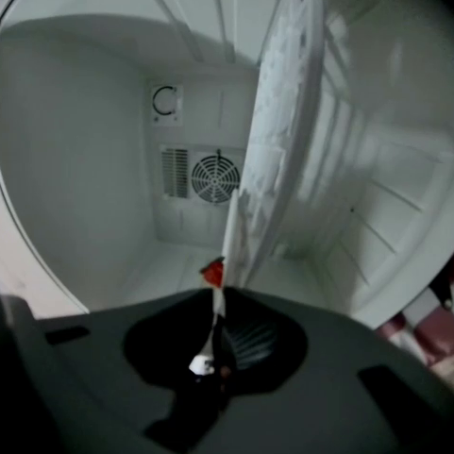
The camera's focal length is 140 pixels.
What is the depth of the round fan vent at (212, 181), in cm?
23.1
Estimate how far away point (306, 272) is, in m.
0.284
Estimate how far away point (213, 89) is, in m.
0.156
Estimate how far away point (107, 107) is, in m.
0.115
